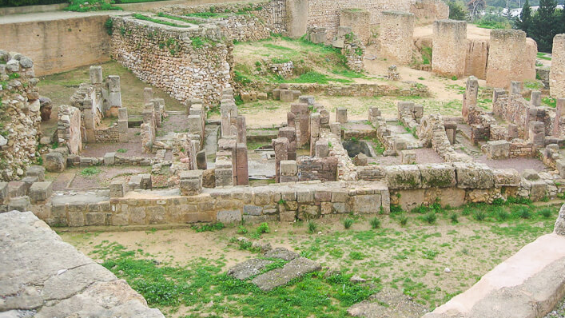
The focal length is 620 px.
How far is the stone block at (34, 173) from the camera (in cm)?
1187.5
